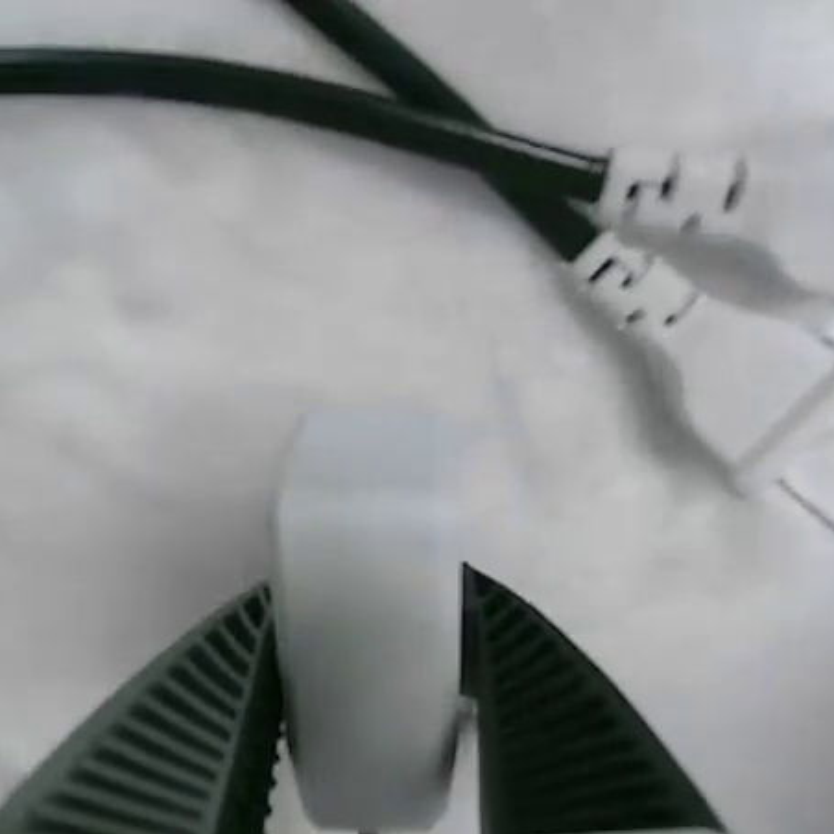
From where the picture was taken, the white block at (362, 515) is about 10 cm away.
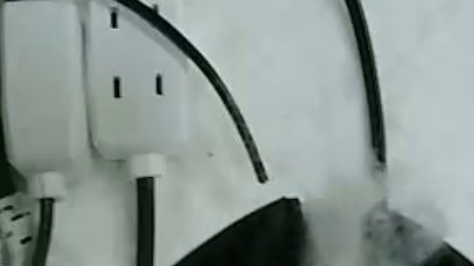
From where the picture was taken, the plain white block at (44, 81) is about 22 cm away.
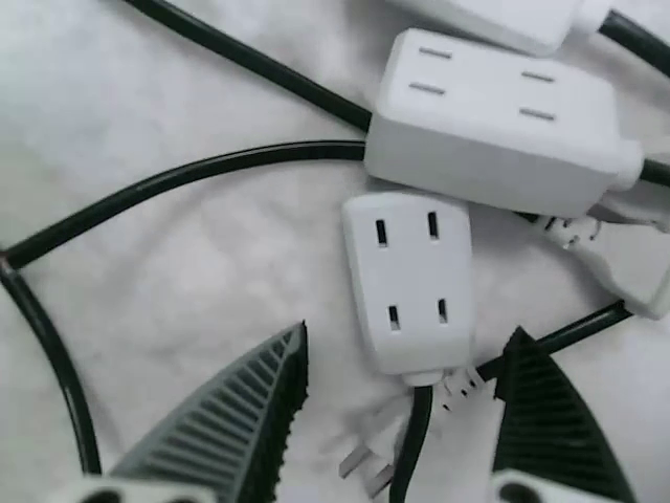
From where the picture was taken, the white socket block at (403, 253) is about 11 cm away.
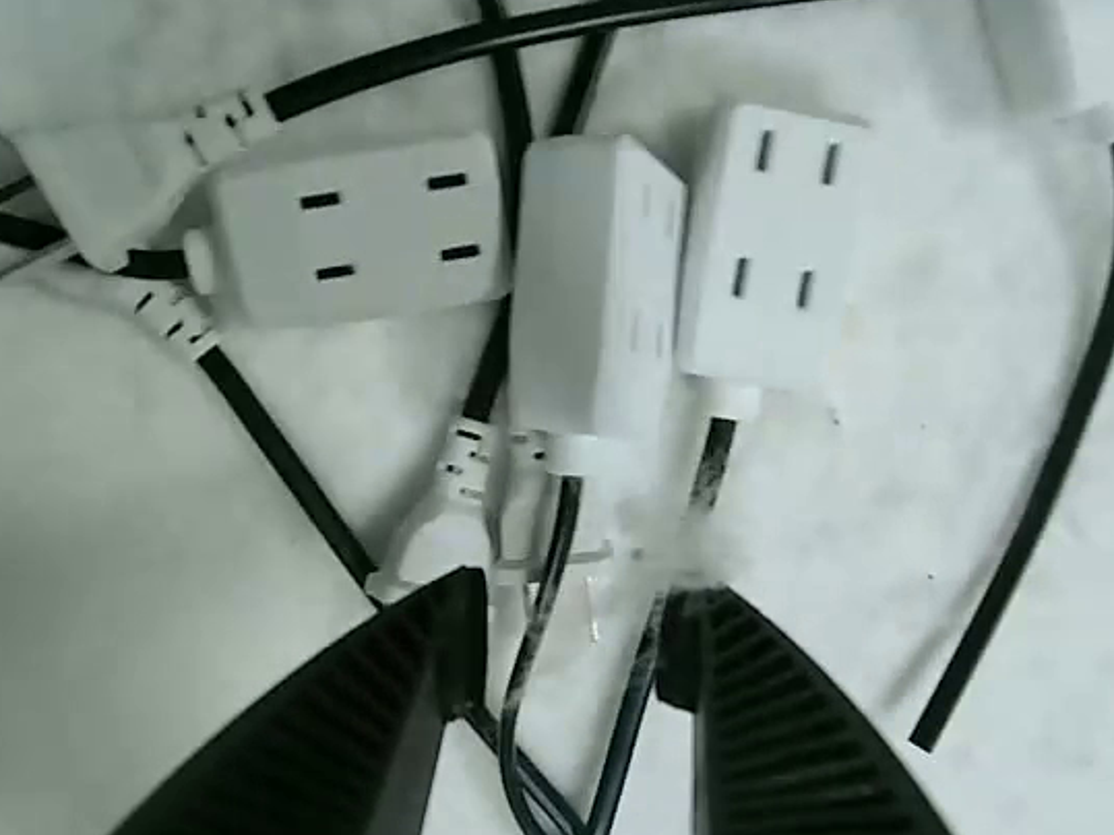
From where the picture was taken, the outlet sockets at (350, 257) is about 16 cm away.
